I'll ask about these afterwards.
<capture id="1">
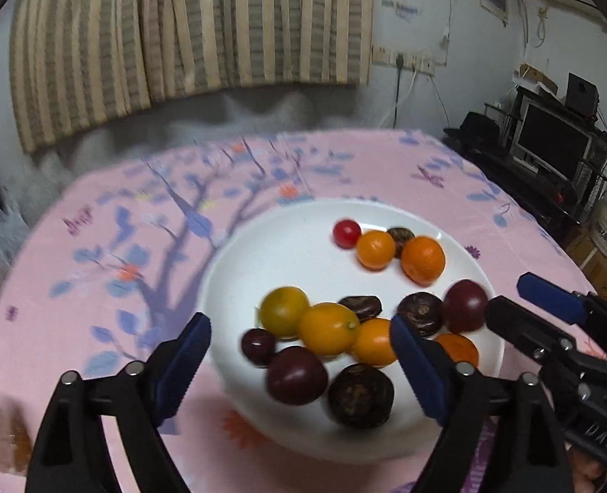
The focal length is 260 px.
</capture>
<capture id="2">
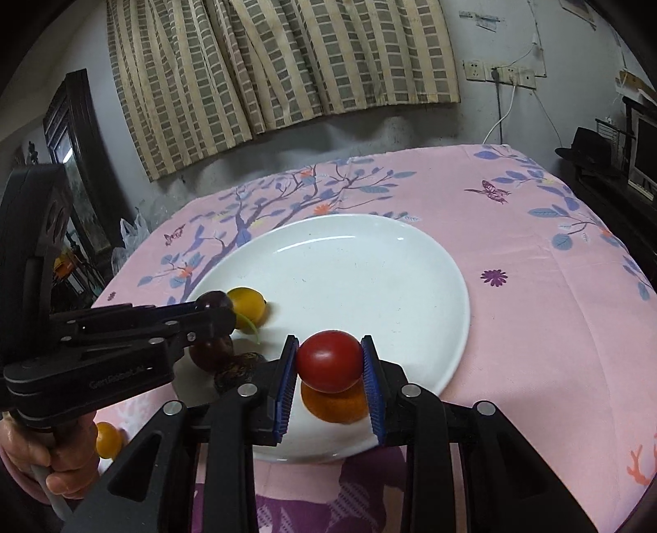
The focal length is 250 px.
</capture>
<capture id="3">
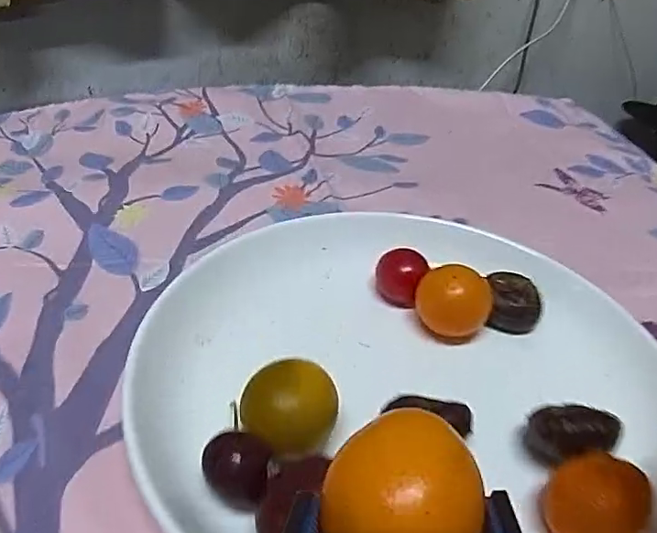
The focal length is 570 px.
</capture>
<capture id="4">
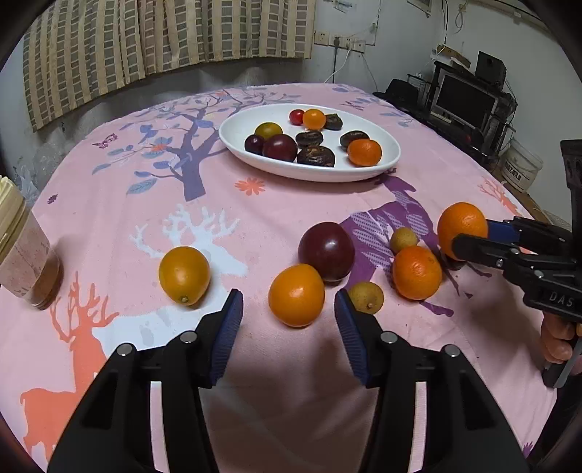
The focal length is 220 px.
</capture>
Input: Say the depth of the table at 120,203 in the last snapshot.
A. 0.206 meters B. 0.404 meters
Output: A
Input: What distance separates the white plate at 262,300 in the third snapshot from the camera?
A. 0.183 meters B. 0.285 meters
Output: B
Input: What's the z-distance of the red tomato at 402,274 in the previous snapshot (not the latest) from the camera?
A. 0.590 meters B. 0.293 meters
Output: B
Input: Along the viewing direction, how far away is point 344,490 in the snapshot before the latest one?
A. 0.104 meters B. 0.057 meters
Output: A
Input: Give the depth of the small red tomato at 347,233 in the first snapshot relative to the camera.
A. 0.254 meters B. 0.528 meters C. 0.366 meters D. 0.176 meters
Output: A
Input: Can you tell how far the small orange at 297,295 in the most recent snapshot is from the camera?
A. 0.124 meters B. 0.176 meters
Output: A
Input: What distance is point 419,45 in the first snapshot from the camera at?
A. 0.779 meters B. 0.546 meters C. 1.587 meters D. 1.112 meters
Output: A
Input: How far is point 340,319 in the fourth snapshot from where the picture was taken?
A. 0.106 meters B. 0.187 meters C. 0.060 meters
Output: A
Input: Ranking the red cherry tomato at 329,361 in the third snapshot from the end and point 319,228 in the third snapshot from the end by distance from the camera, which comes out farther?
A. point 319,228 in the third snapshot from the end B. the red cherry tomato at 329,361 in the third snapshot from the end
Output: A
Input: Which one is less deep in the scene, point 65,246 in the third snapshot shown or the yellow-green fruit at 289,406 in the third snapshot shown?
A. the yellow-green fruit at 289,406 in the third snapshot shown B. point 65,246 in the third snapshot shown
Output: A
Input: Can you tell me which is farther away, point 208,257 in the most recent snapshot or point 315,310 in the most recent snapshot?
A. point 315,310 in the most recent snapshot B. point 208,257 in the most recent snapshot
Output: B
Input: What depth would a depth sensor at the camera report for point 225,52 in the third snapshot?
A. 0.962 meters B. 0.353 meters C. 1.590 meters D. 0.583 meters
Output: A
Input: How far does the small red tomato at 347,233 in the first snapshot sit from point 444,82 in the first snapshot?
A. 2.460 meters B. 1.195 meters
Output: B
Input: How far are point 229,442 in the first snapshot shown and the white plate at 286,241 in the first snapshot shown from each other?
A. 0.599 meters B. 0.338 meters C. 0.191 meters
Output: C
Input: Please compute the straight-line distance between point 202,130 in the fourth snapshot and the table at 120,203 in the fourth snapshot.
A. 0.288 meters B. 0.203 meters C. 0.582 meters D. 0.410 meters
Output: B
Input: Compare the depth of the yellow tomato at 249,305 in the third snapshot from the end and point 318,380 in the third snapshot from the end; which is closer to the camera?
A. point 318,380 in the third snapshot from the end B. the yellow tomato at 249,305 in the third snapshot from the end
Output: A
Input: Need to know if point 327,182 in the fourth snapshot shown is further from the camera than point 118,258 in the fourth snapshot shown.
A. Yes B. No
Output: A
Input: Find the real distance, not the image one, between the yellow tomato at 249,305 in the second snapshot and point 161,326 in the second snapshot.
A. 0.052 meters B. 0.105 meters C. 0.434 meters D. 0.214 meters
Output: B
